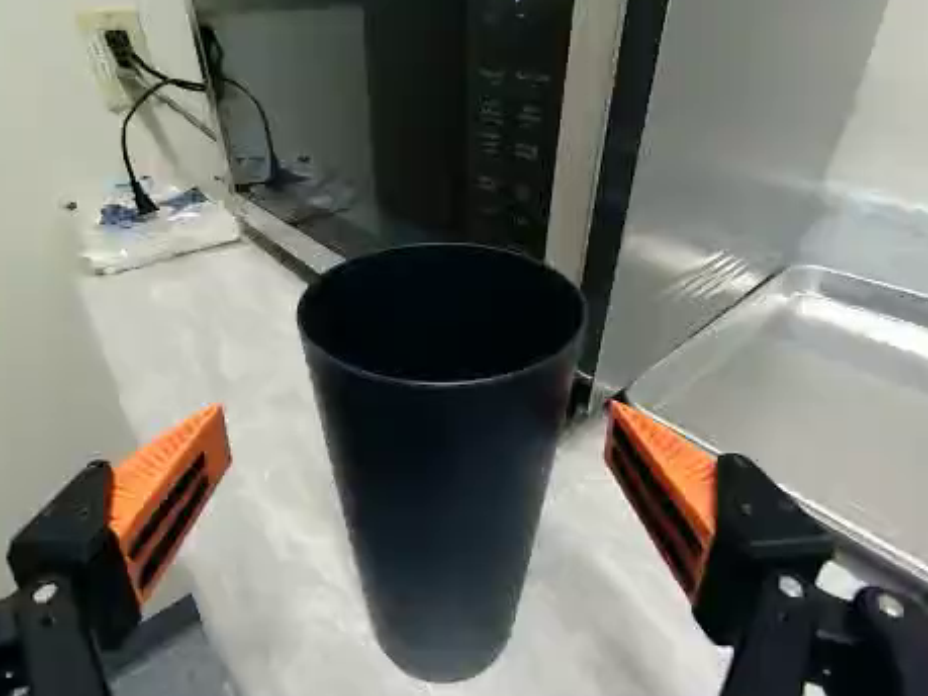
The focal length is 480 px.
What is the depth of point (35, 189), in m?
0.625
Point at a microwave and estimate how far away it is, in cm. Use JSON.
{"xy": [373, 47], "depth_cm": 28.7}
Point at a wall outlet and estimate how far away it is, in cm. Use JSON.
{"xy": [116, 51], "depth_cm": 62.0}
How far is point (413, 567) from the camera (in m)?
0.159
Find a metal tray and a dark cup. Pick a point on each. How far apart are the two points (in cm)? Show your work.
Metal tray: at (878, 379), depth: about 36.3 cm
Dark cup: at (445, 472), depth: about 13.1 cm
Offset in the image plane: about 34.8 cm
Depth offset = 36.3 - 13.1 = 23.2 cm
Distance = sqrt(offset in the image plane^2 + depth offset^2) = sqrt(34.8^2 + 23.2^2) = 41.8 cm
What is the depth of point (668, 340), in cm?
33.8
